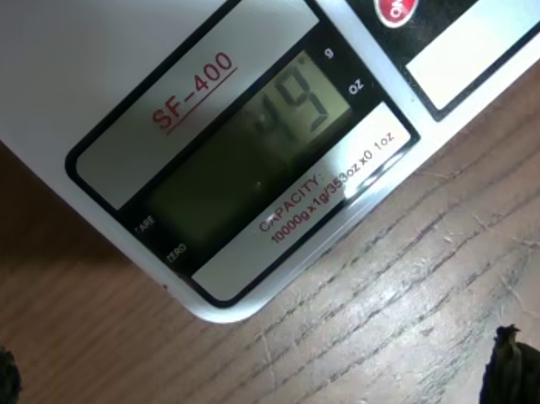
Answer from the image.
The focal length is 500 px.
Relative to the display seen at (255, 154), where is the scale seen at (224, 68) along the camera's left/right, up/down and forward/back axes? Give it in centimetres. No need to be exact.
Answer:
Left by 1 cm, then up by 2 cm, then back by 1 cm.
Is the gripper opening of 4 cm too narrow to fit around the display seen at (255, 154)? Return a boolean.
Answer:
False
